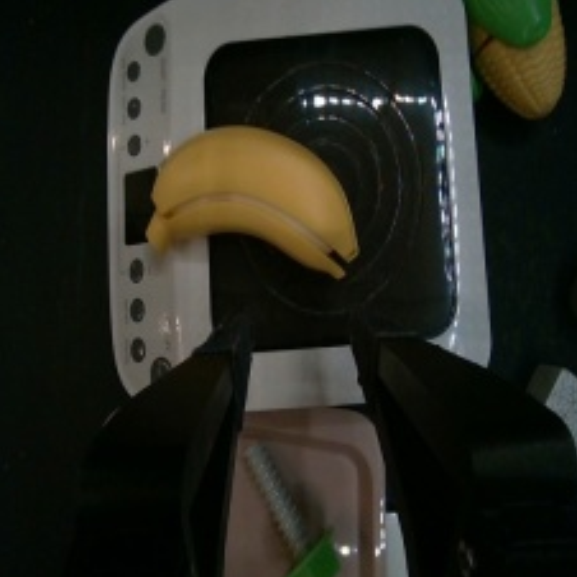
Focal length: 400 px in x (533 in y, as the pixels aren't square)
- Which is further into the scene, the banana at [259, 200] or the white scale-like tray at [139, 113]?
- The white scale-like tray is deeper.
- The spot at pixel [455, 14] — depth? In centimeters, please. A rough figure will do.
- The depth is 21 centimeters.
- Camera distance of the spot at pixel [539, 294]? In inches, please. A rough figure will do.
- 9 inches.
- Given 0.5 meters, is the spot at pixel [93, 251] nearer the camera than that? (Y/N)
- Y
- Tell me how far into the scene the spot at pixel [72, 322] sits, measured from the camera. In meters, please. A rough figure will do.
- Maybe 0.23 meters.
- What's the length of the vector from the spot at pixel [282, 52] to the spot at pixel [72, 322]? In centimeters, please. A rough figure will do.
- Roughly 16 centimeters in a straight line.
